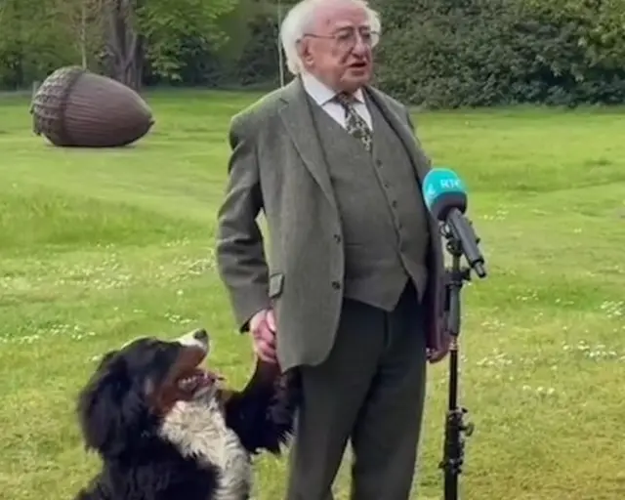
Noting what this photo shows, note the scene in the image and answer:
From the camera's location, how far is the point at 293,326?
4.62m

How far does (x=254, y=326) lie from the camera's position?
4742mm

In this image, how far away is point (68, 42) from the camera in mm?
47969

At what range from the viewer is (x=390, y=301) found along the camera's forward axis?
4.62 metres

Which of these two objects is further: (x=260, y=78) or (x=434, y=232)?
(x=260, y=78)

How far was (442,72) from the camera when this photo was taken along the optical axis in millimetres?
41500

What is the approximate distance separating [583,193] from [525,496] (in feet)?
42.9

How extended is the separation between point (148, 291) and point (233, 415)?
7.49 metres

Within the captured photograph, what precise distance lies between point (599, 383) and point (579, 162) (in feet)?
49.6

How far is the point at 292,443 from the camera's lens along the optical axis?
4.92m

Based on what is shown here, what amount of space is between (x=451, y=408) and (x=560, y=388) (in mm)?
4312

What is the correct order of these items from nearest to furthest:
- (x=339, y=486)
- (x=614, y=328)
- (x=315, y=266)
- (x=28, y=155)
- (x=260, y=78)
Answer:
1. (x=315, y=266)
2. (x=339, y=486)
3. (x=614, y=328)
4. (x=28, y=155)
5. (x=260, y=78)

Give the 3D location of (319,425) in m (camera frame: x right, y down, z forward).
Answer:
(0.03, 0.61, 4.80)

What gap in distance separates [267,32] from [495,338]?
142ft

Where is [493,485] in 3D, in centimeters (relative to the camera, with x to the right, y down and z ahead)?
(89, 116, 683)

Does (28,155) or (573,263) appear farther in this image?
(28,155)

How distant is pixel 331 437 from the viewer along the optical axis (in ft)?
15.8

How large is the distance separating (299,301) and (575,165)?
18906mm

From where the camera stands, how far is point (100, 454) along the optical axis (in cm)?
460

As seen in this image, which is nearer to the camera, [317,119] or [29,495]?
[317,119]

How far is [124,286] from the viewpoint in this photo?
40.9ft

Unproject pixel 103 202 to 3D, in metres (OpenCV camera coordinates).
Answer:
(-2.62, -0.59, 17.41)

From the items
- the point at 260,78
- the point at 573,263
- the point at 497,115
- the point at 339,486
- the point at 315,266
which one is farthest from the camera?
the point at 260,78
